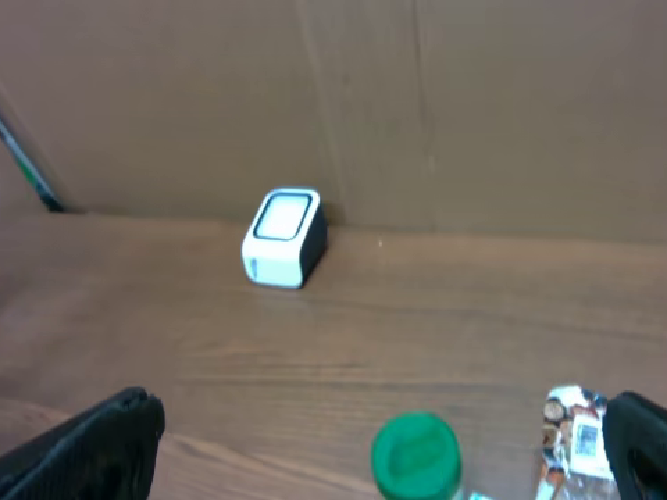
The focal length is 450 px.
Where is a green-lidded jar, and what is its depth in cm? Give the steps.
Location: (416, 452)
Opposite edges: (371, 456), (459, 456)
Size in pixels = 459 - 371 = 88 px
Actual size: about 6.4 cm
Distance = focal length * actual size / size in pixels = 450 * 6.4 / 88 = 32.7 cm
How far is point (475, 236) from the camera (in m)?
0.663
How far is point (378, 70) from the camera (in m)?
0.555
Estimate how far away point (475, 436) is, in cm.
41.8
